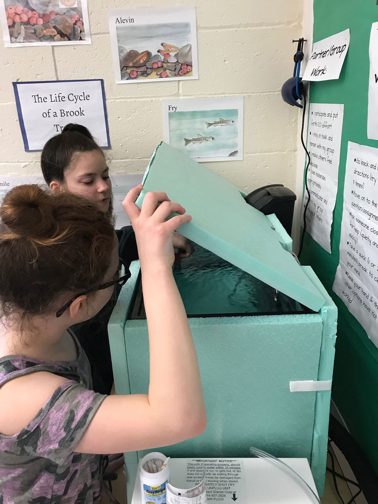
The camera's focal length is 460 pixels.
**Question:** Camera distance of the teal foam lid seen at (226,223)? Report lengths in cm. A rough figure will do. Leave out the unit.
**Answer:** 90

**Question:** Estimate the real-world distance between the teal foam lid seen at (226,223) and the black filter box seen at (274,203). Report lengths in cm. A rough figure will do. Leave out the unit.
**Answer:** 44

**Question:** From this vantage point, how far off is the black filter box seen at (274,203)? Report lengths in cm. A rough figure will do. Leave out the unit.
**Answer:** 129

